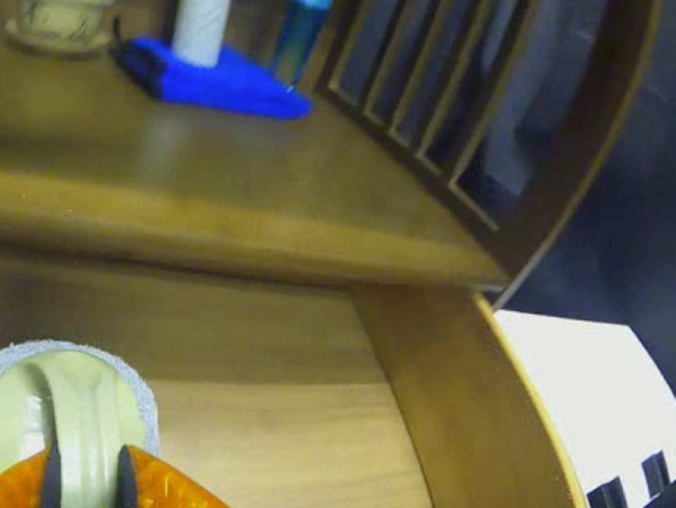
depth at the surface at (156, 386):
273 millimeters
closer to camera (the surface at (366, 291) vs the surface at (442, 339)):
the surface at (442, 339)
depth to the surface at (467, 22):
368 millimeters
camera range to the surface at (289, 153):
338 millimeters
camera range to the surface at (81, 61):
341 millimeters
